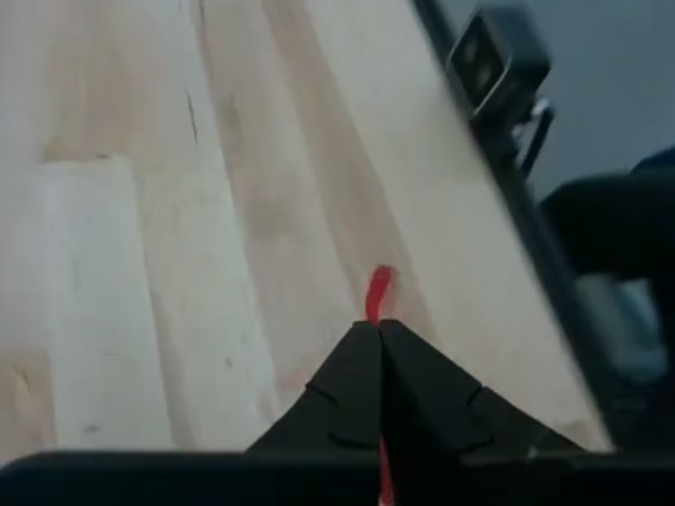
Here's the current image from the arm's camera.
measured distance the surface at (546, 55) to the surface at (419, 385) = 23.7 centimeters
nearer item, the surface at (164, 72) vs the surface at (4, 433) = the surface at (4, 433)
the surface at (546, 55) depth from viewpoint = 26.1 centimeters
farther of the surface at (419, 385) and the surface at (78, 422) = the surface at (78, 422)
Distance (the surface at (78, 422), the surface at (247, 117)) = 16.8 centimeters
